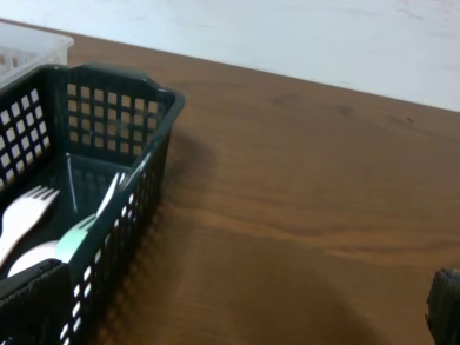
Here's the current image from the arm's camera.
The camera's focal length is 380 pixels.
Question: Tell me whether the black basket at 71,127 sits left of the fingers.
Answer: Yep

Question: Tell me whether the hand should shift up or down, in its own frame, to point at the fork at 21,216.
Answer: Down

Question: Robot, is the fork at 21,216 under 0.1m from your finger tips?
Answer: Nope

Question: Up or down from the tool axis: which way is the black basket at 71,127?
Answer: Down

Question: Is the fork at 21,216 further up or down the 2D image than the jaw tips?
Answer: Up

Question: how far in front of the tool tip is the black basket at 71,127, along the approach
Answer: 9.7in

